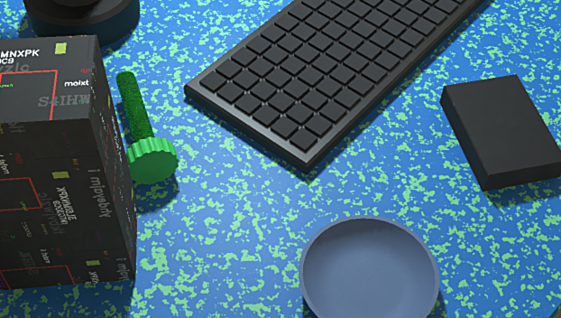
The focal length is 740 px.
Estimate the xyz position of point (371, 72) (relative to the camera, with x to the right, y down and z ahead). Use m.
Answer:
(0.076, -0.072, 0.622)

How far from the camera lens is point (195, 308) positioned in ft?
1.657

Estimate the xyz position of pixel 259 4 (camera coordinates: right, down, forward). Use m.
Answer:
(-0.020, -0.145, 0.699)

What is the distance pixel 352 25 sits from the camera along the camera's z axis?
66.0 cm

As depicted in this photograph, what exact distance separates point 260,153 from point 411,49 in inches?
6.56

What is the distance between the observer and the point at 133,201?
21.12 inches

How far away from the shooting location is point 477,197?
565 mm

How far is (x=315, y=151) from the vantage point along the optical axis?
573 millimetres

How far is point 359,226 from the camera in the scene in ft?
1.742

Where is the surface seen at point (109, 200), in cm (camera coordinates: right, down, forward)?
(-10.1, 2.4, 44.2)

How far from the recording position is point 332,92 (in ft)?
1.992

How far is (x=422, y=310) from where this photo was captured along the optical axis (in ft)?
1.603

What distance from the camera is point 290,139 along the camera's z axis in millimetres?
576
